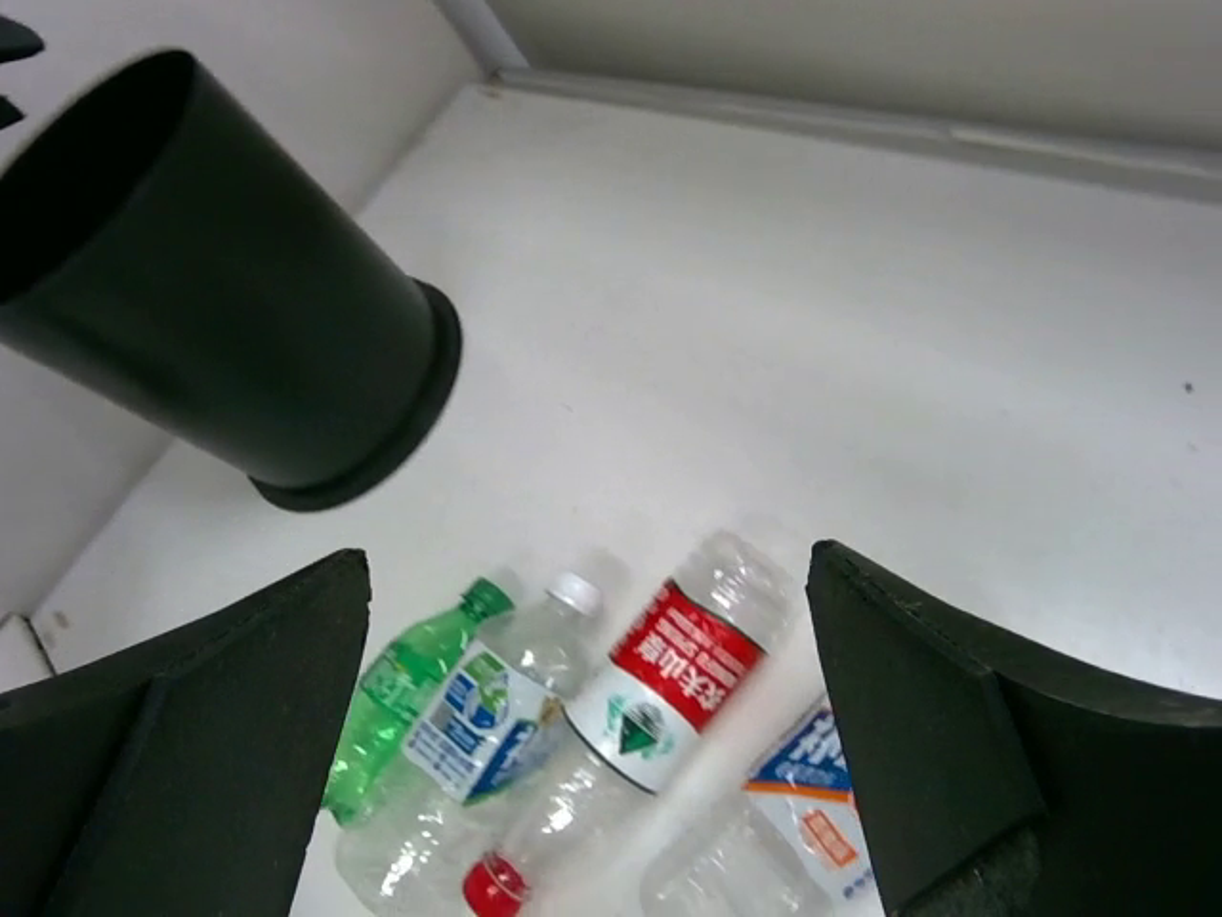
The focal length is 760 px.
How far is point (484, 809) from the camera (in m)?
0.384
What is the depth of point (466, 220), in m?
0.698
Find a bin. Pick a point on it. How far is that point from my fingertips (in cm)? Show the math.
Where the fingertips would meet: pixel (588, 562), depth ≈ 14.9 cm
Bin: pixel (210, 308), depth ≈ 44.9 cm
Ahead = object depth - fingertip depth = 44.9 - 14.9 = 30.0 cm
Right of the fingertips ≈ -23.7 cm
Down from the fingertips ≈ -11.2 cm
Distance = √(ahead² + right² + down²) = √(30.0² + (-23.7)² + (-11.2)²) = 39.8 cm
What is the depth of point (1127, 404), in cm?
38.4
